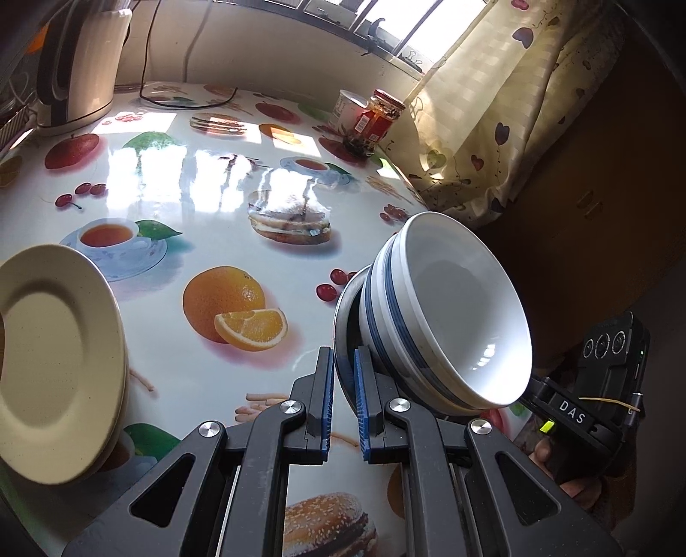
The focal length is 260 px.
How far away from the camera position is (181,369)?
141 millimetres

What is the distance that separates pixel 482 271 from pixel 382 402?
12.3 cm

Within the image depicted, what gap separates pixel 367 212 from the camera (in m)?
0.351

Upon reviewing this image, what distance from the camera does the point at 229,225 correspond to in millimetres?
222

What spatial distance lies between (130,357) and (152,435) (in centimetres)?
5.1

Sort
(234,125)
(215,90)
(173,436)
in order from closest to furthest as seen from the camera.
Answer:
(173,436), (234,125), (215,90)

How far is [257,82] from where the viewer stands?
448mm

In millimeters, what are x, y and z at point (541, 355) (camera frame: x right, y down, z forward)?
(789, 265, 795)

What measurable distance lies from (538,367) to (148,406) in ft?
3.879

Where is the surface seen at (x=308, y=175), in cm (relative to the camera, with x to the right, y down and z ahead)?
(-4.5, -15.4, 33.5)

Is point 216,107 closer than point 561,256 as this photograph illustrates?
Yes

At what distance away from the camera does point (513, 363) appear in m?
0.129

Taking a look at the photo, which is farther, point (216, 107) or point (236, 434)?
point (216, 107)

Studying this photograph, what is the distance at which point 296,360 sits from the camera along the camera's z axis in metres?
0.188

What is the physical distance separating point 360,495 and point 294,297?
16.8 cm

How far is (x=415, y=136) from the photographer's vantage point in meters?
0.570

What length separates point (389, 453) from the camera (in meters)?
0.064
